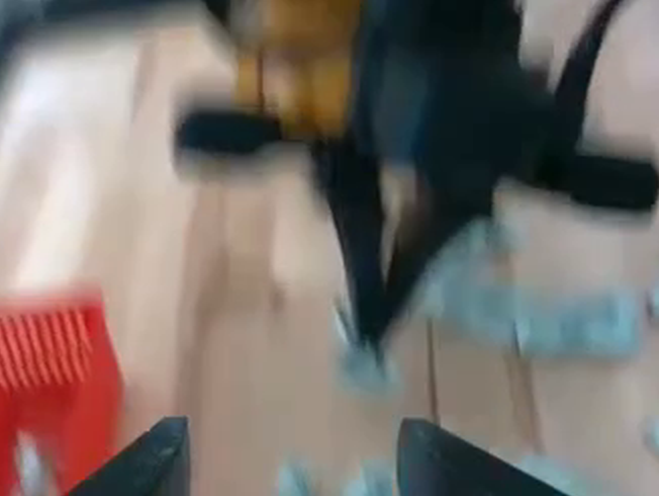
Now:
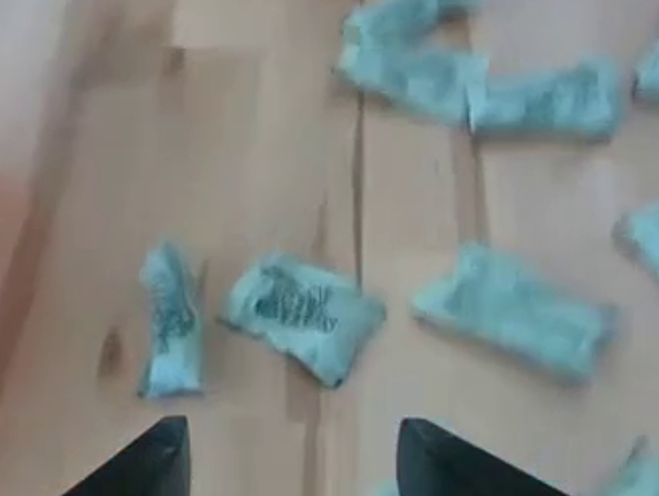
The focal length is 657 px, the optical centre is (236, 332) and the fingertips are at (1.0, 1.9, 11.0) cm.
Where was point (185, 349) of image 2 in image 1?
out of view
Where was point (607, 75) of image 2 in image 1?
[626, 304]
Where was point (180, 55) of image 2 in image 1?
[281, 294]
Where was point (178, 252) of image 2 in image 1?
[301, 470]
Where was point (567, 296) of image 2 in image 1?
[606, 493]
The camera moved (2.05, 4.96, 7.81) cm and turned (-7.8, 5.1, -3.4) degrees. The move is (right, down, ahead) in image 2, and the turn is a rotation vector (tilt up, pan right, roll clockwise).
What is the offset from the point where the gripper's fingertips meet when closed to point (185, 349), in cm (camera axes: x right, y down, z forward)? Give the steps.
Same point in image 1: out of view, so can't triangulate
Estimated depth ~ 21.4 cm
Right of the camera = (x - centre x) * depth / focal length = (185 - 236) * 21.4 / 657 = -1.7 cm
Down from the camera = (y - centre y) * depth / focal length = (349 - 332) * 21.4 / 657 = 0.6 cm
Offset = (right, down, depth) - fingertips = (-1.7, 0.6, 21.4) - (1.0, 1.9, 11.0) = (-2.7, -1.3, 10.4) cm
Between the fingers? no
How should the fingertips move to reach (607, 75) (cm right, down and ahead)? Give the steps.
Same point in image 1: (626, 304)
Lens distortion: small
Corrected for the turn = (626, 304) rotated by (7.8, -5.1, 3.4) degrees = (558, 238)
Disparity in y = 238 - 75 = 163 px
Pixels from centre = 238 - 332 = -94 px
Depth = (focal length * move down - pixels from centre * move ahead) / disparity = (657 * 4.96 - (-94) * 7.81) / 163 = (3258.72 - (-734.14)) / 163 = 3992.86 / 163 = 24.5 cm
Right of the camera ~ 14.0 cm
Down from the camera ~ -9.7 cm
Offset = (right, down, depth) - fingertips = (14.0, -9.7, 24.5) - (1.0, 1.9, 11.0) = (13.0, -11.6, 13.5) cm
Between the fingers? no
